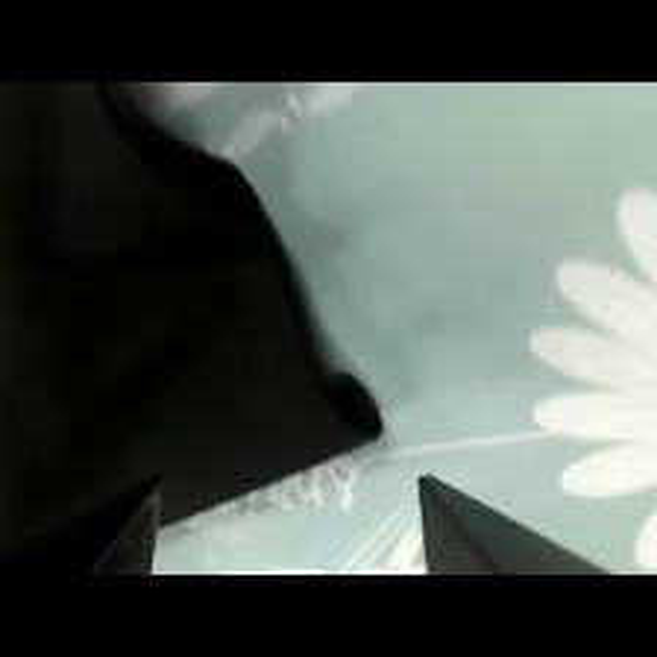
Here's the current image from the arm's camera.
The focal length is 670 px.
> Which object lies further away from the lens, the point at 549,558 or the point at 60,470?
The point at 60,470
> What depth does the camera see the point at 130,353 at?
26.9 cm
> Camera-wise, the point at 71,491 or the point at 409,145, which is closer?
The point at 409,145
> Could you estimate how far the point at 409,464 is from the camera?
22.9 cm
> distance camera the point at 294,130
21.1 cm
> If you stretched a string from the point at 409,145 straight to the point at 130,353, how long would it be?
13.7 cm
